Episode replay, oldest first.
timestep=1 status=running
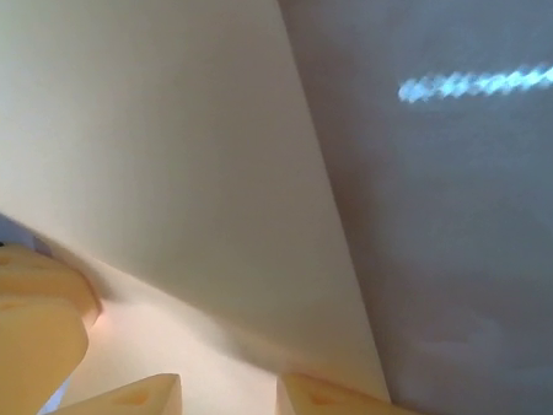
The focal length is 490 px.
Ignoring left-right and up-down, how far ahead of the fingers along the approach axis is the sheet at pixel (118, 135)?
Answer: Close to 2.7 cm.
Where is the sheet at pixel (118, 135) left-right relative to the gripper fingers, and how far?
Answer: About 2.3 cm left, I think.
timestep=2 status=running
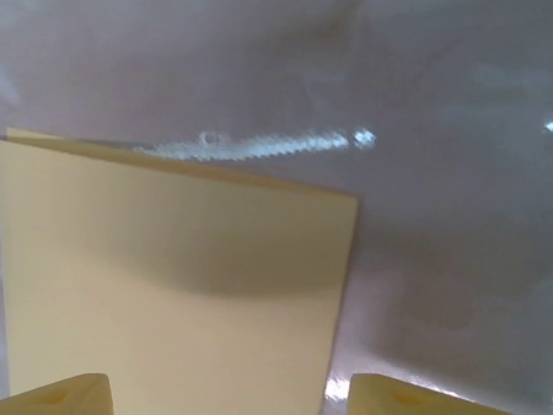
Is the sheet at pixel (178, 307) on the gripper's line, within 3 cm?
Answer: yes
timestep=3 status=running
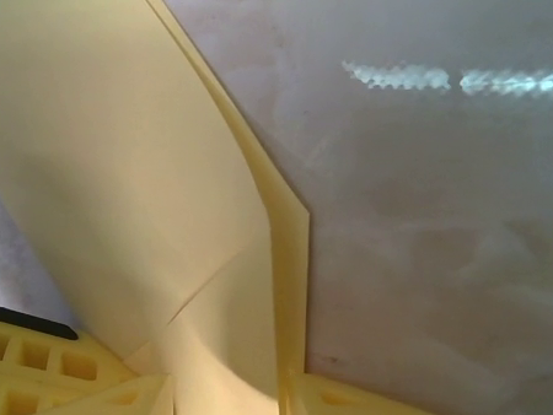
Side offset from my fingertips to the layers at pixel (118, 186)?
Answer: 2.7 cm left or so.
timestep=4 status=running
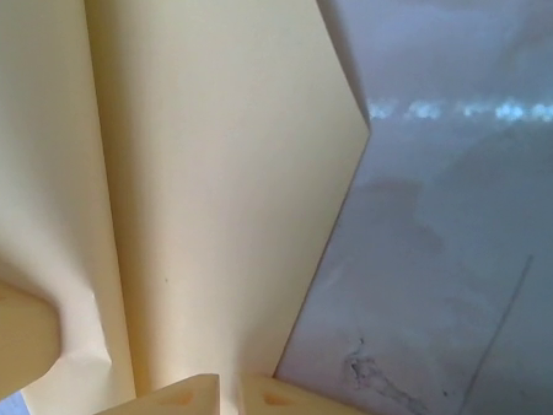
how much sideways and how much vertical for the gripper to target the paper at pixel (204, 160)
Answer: Adjust 0.5 cm left and 4.4 cm up.
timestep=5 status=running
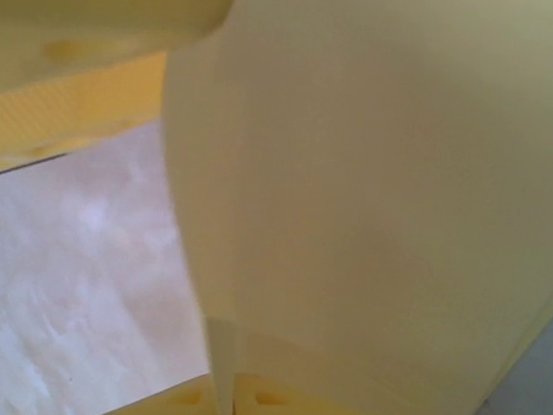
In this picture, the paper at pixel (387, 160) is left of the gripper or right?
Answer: Right for the paper at pixel (387, 160).
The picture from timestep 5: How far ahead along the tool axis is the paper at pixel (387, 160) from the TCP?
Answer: 2.7 cm in the pointing direction.
